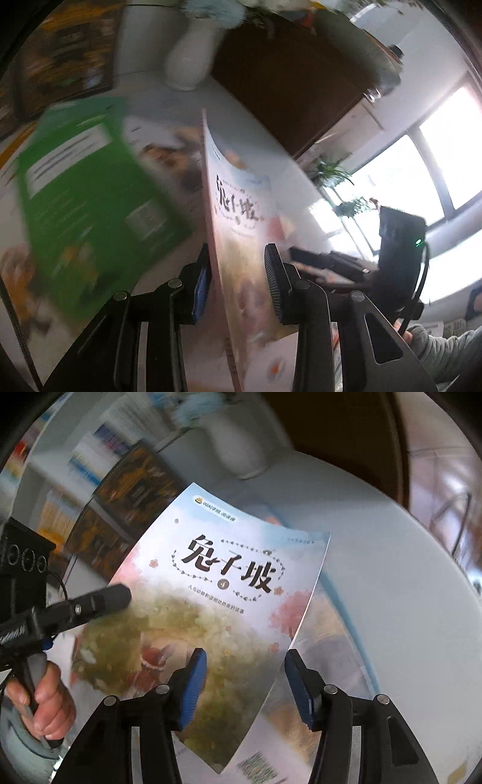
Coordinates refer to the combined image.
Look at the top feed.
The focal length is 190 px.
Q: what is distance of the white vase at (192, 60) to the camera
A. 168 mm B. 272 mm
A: B.
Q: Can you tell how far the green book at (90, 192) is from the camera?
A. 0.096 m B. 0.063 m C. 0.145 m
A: C.
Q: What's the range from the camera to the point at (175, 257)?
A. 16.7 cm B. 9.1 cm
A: A.
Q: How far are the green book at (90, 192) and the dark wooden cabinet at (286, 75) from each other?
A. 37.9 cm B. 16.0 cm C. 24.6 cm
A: A.
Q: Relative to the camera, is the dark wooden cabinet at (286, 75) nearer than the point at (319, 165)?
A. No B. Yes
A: B.
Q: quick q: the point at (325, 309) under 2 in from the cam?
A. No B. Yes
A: A.
